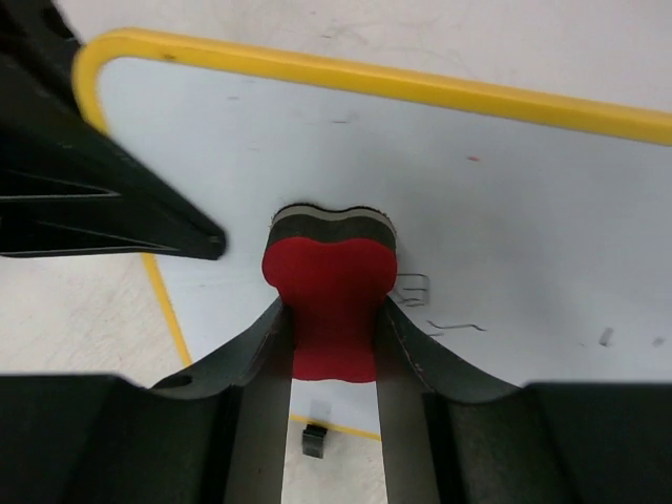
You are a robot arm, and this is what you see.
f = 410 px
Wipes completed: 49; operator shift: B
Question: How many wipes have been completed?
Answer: 49 wipes

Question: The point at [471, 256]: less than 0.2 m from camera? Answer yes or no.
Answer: yes

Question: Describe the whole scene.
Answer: Seen from a wrist or hand-held camera, two black gripper fingers hold a red eraser over a whiteboard with a yellow edge. The board has a few dark marks on it and lies on a pale, mottled surface. Another black, pointed object reaches in from the left.

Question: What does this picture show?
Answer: A black gripper holds a red eraser with a dark felt layer over a yellow-framed whiteboard.

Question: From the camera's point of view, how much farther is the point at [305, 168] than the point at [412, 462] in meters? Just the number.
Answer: 0.041

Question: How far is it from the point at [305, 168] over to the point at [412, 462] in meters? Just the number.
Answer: 0.078

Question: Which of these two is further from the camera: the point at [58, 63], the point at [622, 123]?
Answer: point at [58, 63]

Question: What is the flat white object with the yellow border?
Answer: A whiteboard

